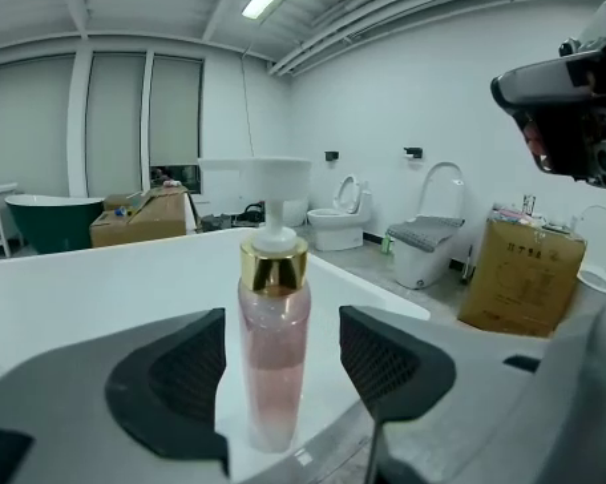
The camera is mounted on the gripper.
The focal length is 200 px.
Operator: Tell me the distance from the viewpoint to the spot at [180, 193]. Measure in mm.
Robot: Around 1395 mm.
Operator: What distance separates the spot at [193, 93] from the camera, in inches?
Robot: Looks like 88.7 in.
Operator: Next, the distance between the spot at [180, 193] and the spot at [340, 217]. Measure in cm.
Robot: It's about 154.7 cm.
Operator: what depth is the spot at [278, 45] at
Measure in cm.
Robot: The camera is 228.4 cm from the spot at [278, 45].
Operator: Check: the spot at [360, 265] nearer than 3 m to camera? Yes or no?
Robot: yes
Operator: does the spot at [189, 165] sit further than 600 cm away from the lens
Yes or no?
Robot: no
